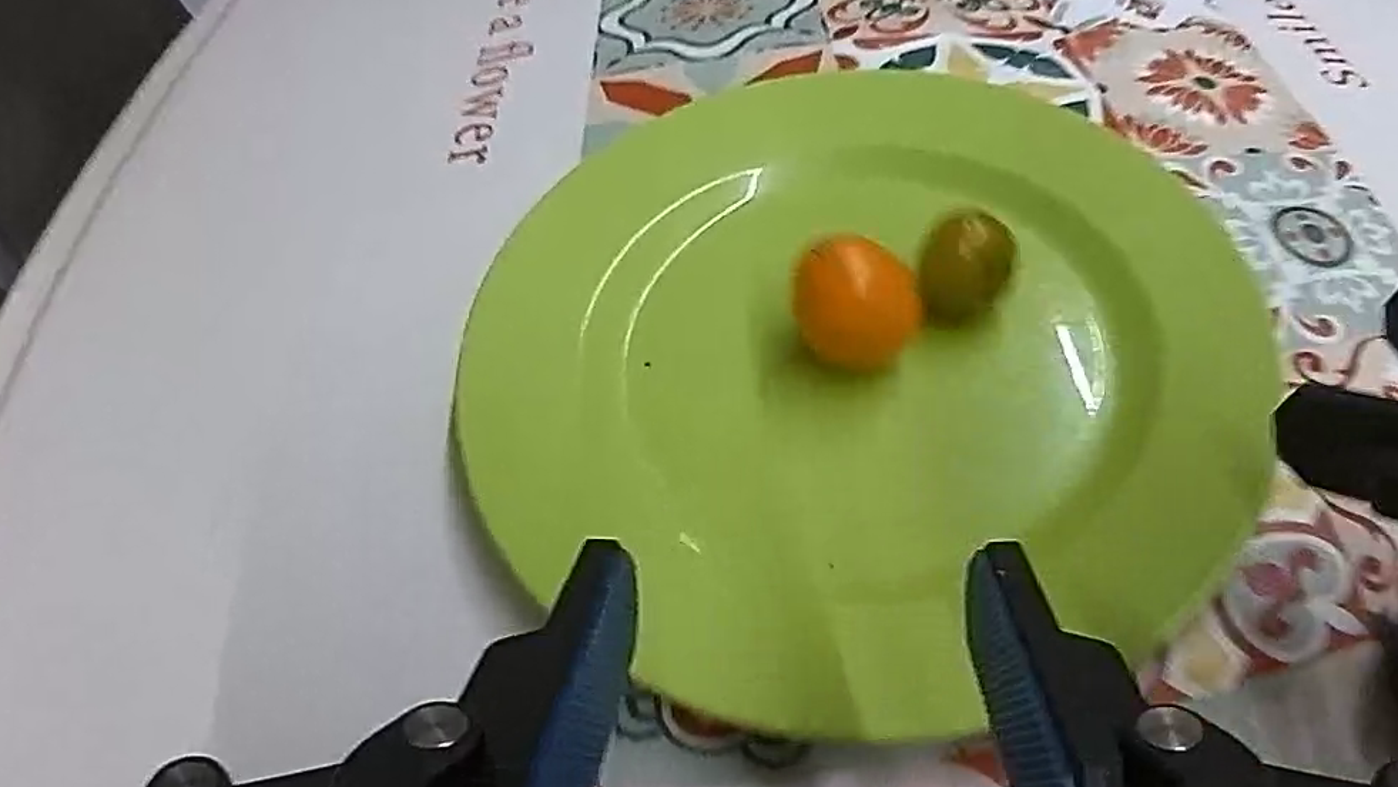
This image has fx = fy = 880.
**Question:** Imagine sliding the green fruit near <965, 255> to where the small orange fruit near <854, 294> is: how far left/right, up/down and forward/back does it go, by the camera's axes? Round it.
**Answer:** 0.03 metres to the left, 0.01 metres down, 0.01 metres back

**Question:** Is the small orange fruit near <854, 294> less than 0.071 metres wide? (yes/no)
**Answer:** yes

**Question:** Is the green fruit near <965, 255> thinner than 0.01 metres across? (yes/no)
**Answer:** no

